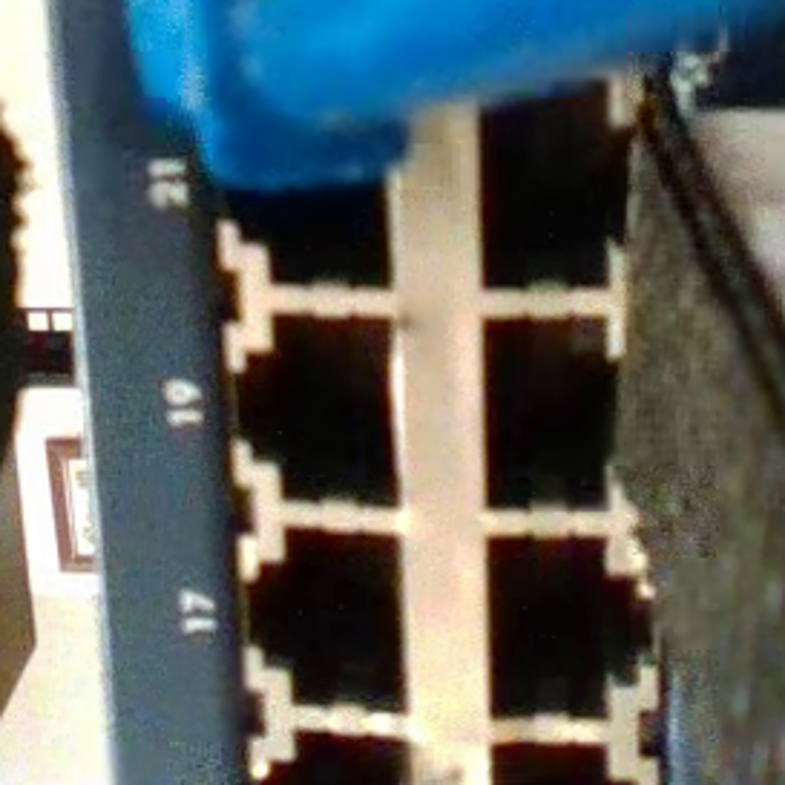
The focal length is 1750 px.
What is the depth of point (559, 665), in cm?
11.0
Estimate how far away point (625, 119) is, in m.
0.098
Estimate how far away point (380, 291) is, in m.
0.101
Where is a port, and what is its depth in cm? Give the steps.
Pixel: (323, 605)
Edges: (326, 533), (326, 703)
Size in the image = 703 - 533 = 170 px
True size ≈ 1.1 cm
Distance = focal length * true size / size in the image = 1750 * 1.1 / 170 = 11.3 cm
